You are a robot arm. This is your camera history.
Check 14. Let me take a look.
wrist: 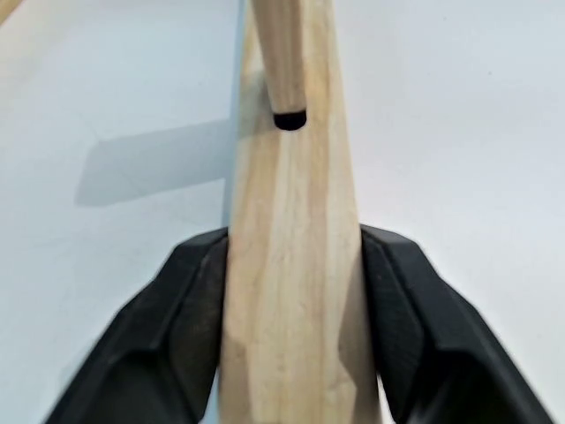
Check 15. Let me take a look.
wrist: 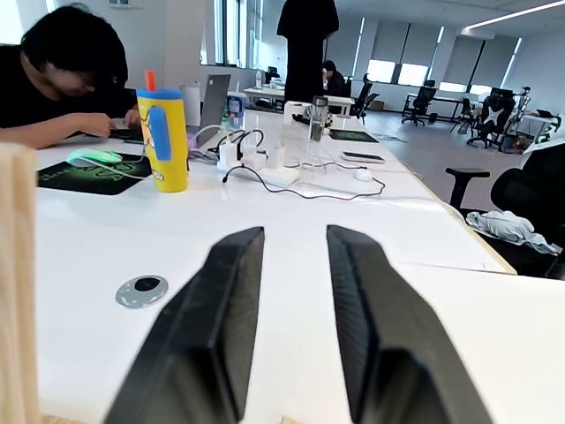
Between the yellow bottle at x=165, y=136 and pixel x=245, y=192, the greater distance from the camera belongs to pixel x=245, y=192.
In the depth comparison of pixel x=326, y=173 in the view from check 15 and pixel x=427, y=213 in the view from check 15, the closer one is pixel x=427, y=213 in the view from check 15.
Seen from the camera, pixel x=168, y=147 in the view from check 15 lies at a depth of 55 cm.
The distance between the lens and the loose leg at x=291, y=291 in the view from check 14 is 8 cm.
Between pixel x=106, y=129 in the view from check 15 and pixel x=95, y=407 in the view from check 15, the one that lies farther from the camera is pixel x=106, y=129 in the view from check 15.
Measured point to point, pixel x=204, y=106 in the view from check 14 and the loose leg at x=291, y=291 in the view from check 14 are 9 cm apart.
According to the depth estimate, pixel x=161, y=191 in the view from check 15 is 60 cm from the camera.
